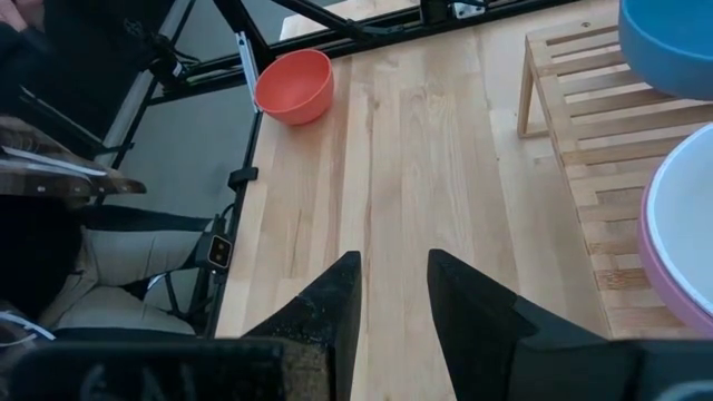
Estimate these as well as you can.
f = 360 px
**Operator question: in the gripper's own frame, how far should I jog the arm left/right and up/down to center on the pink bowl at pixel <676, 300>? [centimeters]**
In gripper coordinates, pointing the fingers straight at the pink bowl at pixel <676, 300> calls for a shift of 16.9 centimeters right and 6.6 centimeters down.

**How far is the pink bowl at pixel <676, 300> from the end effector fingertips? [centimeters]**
19.5 centimeters in a straight line.

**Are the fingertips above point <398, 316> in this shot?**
Yes.

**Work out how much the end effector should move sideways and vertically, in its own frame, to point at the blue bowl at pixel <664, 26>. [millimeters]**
The gripper should go 262 millimeters right and 91 millimeters up.

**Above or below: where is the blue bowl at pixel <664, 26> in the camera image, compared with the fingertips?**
The blue bowl at pixel <664, 26> appears above the fingertips in the camera image.

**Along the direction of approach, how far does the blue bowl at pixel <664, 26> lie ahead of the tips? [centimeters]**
25.7 centimeters in the pointing direction.

